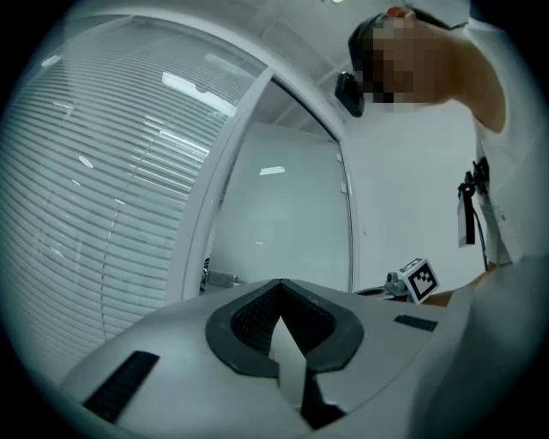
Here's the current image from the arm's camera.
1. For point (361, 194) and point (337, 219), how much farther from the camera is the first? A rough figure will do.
Roughly 213 mm.
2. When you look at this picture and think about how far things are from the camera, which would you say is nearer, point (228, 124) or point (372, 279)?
Point (228, 124) is closest.
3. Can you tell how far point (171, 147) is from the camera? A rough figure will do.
It's 269 mm away.
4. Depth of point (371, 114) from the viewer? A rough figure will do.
1161 mm.
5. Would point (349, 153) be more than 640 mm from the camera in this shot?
Yes.
